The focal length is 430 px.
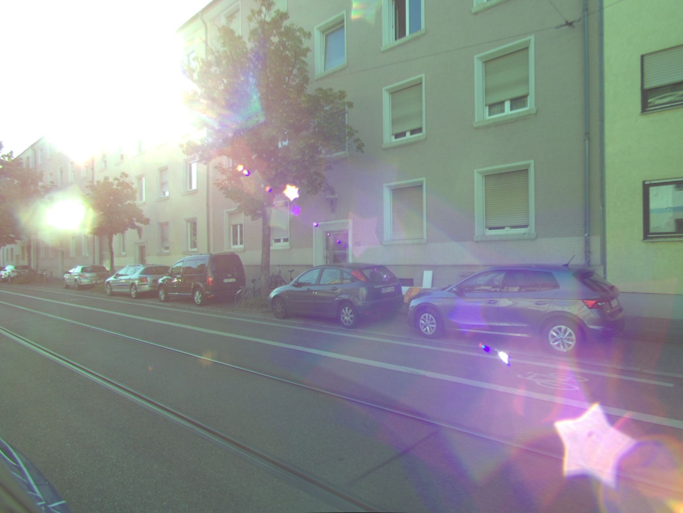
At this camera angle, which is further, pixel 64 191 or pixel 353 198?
pixel 64 191

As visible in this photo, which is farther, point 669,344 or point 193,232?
point 193,232

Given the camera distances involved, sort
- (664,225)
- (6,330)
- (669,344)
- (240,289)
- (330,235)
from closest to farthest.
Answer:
1. (669,344)
2. (664,225)
3. (6,330)
4. (240,289)
5. (330,235)

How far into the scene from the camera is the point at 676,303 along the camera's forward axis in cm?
868

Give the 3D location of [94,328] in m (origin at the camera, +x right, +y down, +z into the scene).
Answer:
(-5.87, 1.68, 10.45)

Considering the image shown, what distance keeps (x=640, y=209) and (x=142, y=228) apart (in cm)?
2671

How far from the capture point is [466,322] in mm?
7867

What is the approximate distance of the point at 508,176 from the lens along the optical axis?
11349mm

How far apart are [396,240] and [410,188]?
1703mm

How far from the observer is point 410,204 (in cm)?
1361

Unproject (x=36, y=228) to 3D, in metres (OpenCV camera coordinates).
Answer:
(-24.86, -2.22, 35.95)

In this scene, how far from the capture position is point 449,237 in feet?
40.7

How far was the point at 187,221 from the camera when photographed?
23.7 meters

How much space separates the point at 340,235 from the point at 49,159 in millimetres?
40502

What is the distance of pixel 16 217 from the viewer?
36587mm

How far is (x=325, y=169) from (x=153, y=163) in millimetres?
15277

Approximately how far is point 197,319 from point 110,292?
34.2 feet

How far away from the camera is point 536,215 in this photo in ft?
35.0

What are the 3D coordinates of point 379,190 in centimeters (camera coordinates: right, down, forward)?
(128, -214, 1425)

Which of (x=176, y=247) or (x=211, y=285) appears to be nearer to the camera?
(x=211, y=285)

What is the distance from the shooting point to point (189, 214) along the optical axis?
23.3 meters

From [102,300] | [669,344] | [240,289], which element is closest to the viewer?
[669,344]

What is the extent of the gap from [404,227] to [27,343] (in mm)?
10001
